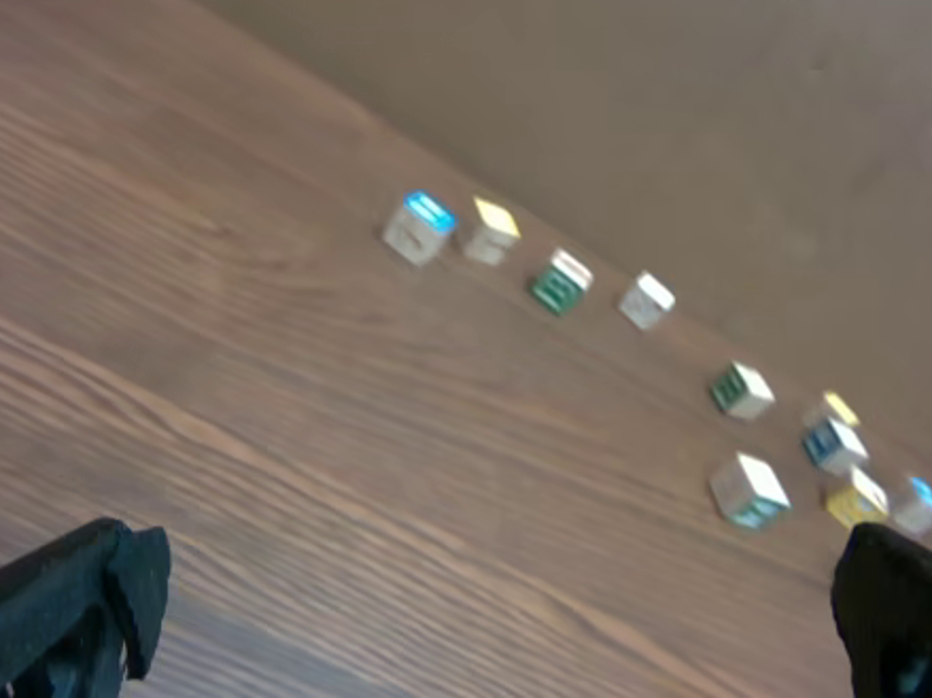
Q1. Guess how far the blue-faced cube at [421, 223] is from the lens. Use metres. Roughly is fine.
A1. 0.43 metres

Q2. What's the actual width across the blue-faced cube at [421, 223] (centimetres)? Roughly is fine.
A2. 3 centimetres

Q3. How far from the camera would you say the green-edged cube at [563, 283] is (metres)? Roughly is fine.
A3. 0.49 metres

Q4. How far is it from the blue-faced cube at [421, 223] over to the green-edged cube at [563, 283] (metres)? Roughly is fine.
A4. 0.12 metres

